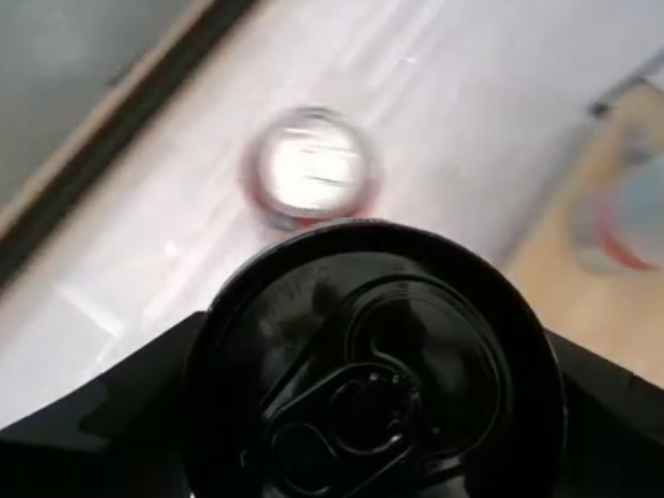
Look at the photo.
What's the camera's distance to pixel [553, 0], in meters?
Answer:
I'd say 0.406 m.
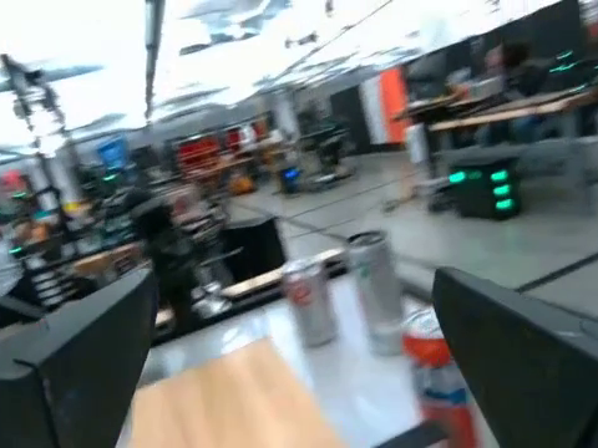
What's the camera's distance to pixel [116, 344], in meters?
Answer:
I'd say 0.076 m.
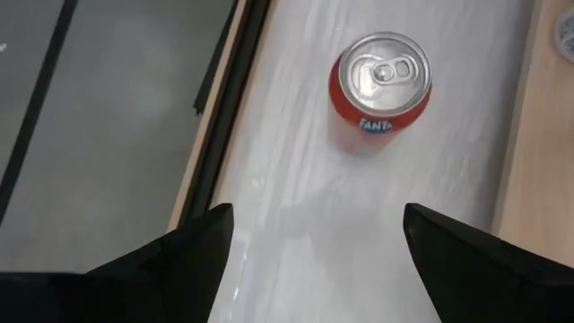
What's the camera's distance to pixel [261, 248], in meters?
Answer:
I'd say 0.289 m.
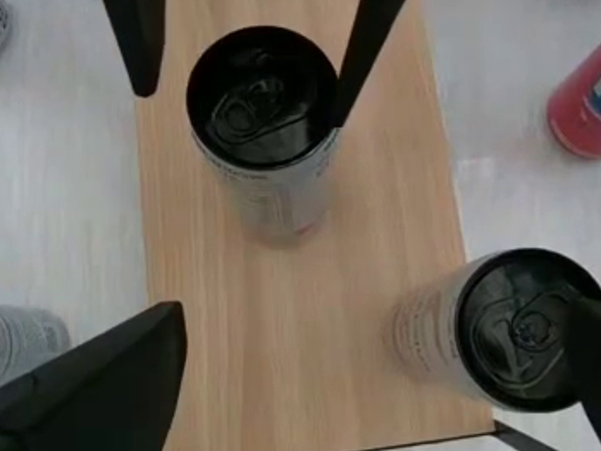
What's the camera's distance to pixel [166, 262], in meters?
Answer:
I'd say 0.344 m.
